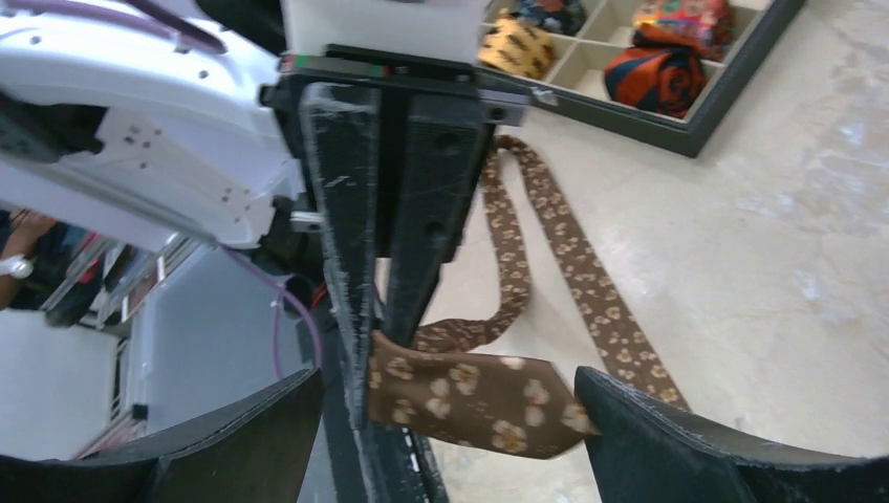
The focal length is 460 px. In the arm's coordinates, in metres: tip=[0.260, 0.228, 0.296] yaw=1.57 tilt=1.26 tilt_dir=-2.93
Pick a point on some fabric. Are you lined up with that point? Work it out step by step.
Fabric: pixel (655, 81)
Spot straight below the gripper: (445, 369)
Error right in the image: about 0.079 m
Error up in the image: about 0.270 m
Image right, in the arm's axes = (cos(yaw), sin(yaw)) = (cos(1.57), sin(1.57)) = (0.001, 1.000)
Image up, in the arm's axes = (-sin(yaw), cos(yaw)) = (-1.000, 0.001)
Move = error right * image right + error up * image up = 0.079 * (0.001, 1.000) + 0.270 * (-1.000, 0.001) = (-0.270, 0.079) m
New position = tip + move = (0.260, 0.228) + (-0.270, 0.079) = (-0.010, 0.307) m
Distance to move = sqrt((-0.270)^2 + 0.079^2) = 0.281 m
Lined up (within 0.02 m)? 0.281 >= 0.02, so no
